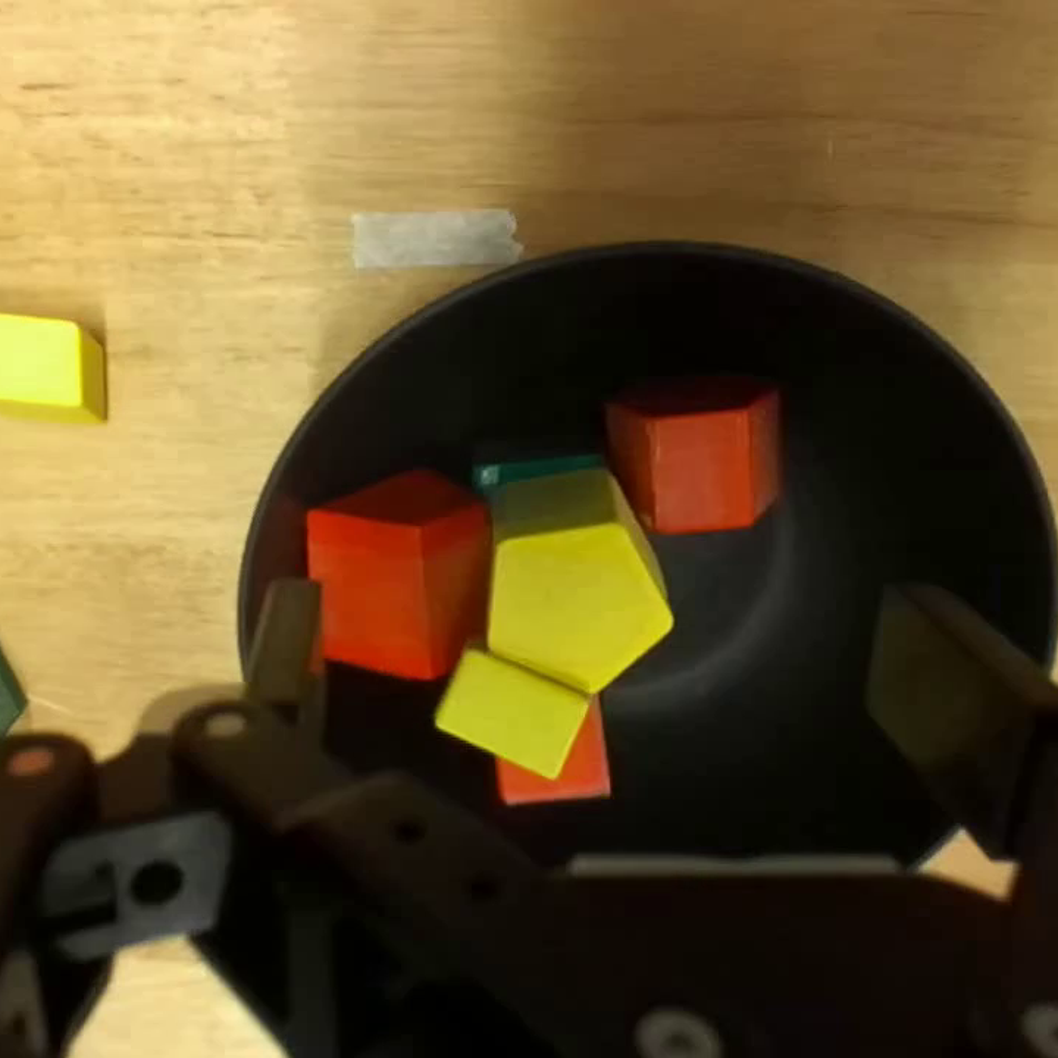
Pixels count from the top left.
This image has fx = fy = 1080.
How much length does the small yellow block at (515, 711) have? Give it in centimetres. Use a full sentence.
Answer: Measured end to end, the small yellow block at (515, 711) is approximately 2.8 cm.
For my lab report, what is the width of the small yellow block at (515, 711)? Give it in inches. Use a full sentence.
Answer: The span of the small yellow block at (515, 711) from edge to edge is 0.8 in.
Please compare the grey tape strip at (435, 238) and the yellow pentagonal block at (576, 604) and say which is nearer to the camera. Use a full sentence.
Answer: For the grey tape strip at (435, 238) versus the yellow pentagonal block at (576, 604), closer to the camera is the yellow pentagonal block.
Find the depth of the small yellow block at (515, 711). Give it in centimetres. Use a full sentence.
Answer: The small yellow block at (515, 711) sits 22.4 cm from the camera.
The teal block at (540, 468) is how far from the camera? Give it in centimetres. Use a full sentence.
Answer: The z-distance from the camera to the teal block at (540, 468) is 25.0 cm.
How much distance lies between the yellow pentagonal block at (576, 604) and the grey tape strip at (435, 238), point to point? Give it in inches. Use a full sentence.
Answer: The distance from the yellow pentagonal block at (576, 604) to the grey tape strip at (435, 238) is 3.9 in.
